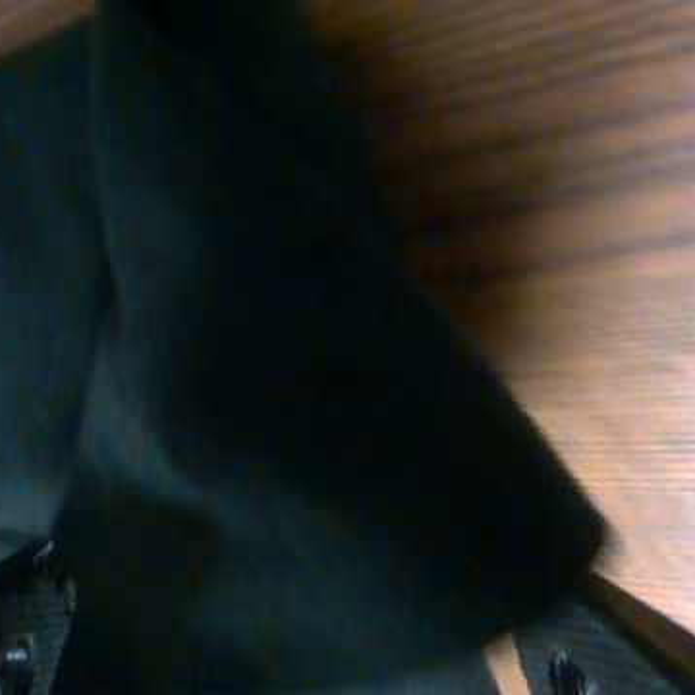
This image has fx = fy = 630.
| the garment at (60, 321) horizontal side vs hand | Left. |
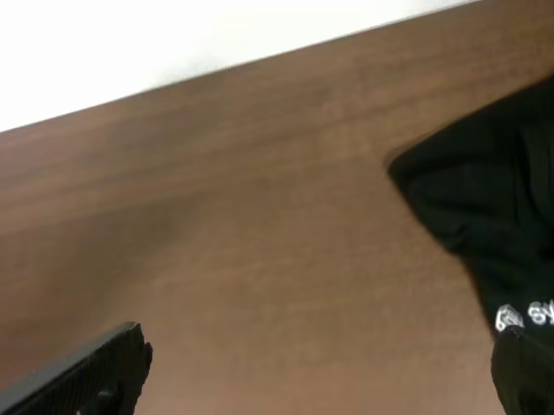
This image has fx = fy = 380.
| the garment at (545, 186) horizontal side vs hand | Right. |
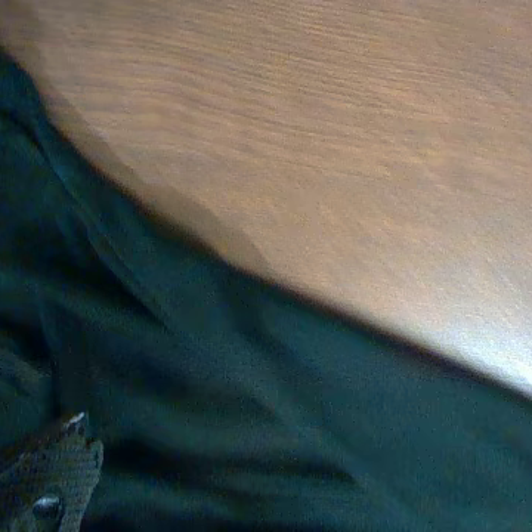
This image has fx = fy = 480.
| the garment at (37, 311) horizontal side vs hand | Left. |
